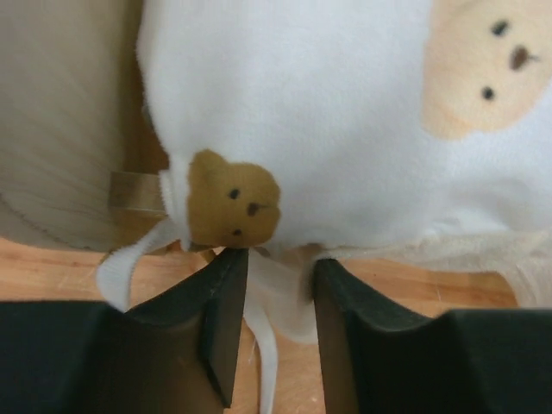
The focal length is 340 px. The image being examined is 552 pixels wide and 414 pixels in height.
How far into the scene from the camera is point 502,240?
0.400ft

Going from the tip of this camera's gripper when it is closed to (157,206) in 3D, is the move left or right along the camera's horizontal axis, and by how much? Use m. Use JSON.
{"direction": "left", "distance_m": 0.046}

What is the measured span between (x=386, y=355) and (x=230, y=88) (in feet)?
0.25

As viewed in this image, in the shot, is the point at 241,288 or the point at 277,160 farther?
the point at 241,288

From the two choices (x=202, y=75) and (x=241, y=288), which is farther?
(x=241, y=288)

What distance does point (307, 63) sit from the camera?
0.295 feet

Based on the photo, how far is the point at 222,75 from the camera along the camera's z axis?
0.09 meters

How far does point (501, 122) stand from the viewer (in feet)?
0.29

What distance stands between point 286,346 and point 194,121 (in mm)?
182

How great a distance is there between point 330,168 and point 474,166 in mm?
41

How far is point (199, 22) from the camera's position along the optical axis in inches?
3.58

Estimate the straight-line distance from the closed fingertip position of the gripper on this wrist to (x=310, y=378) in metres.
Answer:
0.13

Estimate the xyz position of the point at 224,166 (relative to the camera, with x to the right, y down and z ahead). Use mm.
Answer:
(-17, -13, 100)

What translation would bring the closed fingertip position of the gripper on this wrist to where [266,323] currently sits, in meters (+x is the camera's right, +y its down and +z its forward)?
(-0.009, 0.052, 0.061)

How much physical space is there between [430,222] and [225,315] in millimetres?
72

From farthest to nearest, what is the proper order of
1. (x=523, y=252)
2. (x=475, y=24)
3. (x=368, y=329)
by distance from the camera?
1. (x=523, y=252)
2. (x=475, y=24)
3. (x=368, y=329)

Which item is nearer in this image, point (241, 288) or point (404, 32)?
point (404, 32)

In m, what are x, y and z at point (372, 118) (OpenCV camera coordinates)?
(0.025, -0.025, 0.093)

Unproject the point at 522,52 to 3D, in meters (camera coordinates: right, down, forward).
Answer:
(0.060, -0.039, 0.083)

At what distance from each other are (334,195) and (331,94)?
0.03 meters

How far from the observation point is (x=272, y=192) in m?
0.10

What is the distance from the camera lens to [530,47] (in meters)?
0.08

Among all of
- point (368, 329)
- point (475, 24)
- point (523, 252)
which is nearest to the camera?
point (368, 329)

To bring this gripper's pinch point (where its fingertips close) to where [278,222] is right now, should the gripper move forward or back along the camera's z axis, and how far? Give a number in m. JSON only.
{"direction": "back", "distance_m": 0.039}

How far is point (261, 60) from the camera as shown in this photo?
90 mm

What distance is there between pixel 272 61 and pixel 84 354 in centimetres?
8.0

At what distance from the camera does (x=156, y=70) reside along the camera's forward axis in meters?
0.10
